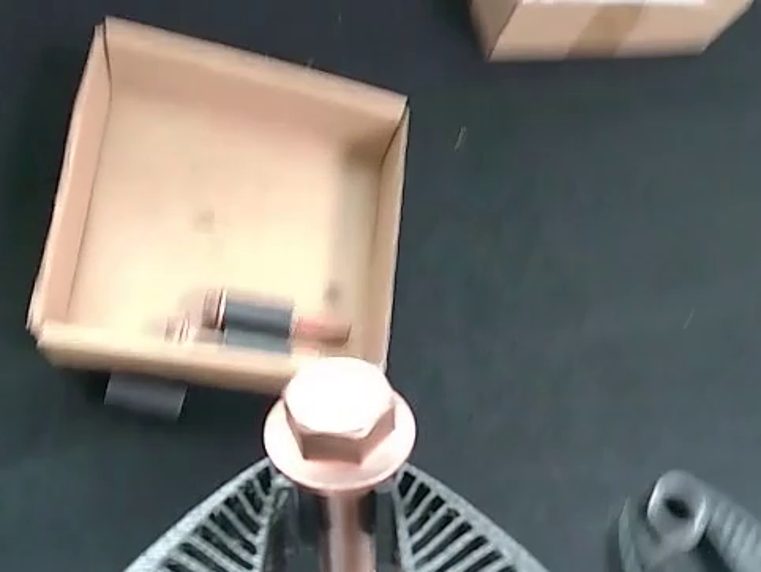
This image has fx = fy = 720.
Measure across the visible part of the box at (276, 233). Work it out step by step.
Actual span: about 16.3 cm
Opposite edges: (58, 185), (395, 260)
Span in pixels = sqrt((395 - 58)^2 + (260 - 185)^2) = 345 px
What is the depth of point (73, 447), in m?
0.33
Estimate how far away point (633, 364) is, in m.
0.44
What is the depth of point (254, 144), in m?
0.40
